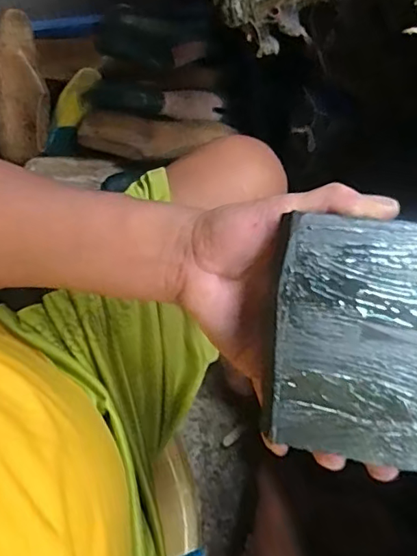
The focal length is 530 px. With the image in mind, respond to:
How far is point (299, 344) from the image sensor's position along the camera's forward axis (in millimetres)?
282

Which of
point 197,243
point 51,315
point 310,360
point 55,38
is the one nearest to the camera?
point 310,360

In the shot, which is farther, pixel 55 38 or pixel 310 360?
pixel 55 38

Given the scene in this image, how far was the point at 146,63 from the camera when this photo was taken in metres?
0.858

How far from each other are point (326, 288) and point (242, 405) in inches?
28.50

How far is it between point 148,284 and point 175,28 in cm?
64.7

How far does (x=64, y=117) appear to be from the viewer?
0.817m

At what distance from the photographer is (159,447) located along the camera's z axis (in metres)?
0.546

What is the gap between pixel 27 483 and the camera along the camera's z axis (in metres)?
0.296

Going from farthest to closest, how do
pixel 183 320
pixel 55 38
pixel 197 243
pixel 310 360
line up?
pixel 55 38 > pixel 183 320 > pixel 197 243 > pixel 310 360

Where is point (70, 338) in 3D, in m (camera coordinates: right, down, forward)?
(-0.119, 0.048, 0.468)

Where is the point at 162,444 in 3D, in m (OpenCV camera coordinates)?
(-0.046, 0.156, 0.551)

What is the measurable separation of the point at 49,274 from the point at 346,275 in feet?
0.624

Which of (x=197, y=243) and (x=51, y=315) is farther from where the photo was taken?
(x=51, y=315)

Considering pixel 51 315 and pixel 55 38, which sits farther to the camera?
pixel 55 38

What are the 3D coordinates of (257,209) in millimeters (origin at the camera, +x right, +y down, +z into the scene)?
(28, -41, 306)

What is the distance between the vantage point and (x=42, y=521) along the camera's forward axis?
29.7cm

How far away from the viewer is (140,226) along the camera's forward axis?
336 millimetres

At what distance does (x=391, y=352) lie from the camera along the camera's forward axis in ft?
0.921

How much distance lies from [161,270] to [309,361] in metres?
0.108

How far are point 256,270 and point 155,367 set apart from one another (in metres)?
0.235

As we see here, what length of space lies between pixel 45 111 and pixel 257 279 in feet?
1.996

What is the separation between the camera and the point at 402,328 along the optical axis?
0.281 m
